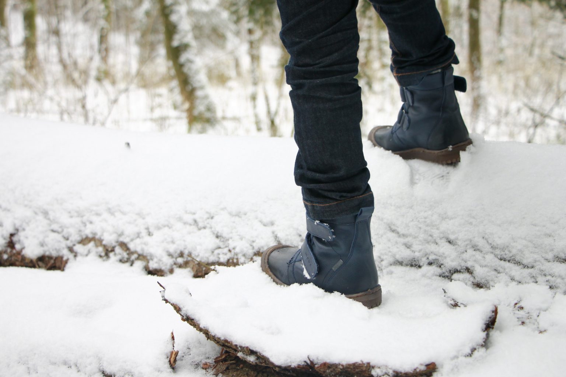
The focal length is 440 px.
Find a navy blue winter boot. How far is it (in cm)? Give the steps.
Position in the image: (330, 259)
Opposite edges: (261, 257), (374, 261)
Size in the image = sqrt((374 - 261)**2 + (261 - 257)**2) = 113 px
Physical size ~ 21.0 cm
Depth = focal length * physical size / size in the image = 440 * 21.0 / 113 = 81.8 cm
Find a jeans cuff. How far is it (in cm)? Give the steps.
Position in the image: (339, 207)
Opposite edges: (307, 213), (373, 200)
Size in the image = sqrt((373 - 307)**2 + (213 - 200)**2) = 67 px
Physical size ~ 11.9 cm
Depth = focal length * physical size / size in the image = 440 * 11.9 / 67 = 78.1 cm
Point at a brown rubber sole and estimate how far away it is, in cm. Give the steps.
Position in the image: (361, 296)
Opposite edges: (261, 258), (380, 302)
Size in the image = sqrt((380 - 261)**2 + (302 - 258)**2) = 127 px
Physical size ~ 23.3 cm
Depth = focal length * physical size / size in the image = 440 * 23.3 / 127 = 80.7 cm
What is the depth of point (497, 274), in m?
0.90
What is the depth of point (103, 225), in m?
1.14
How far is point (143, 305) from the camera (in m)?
0.90
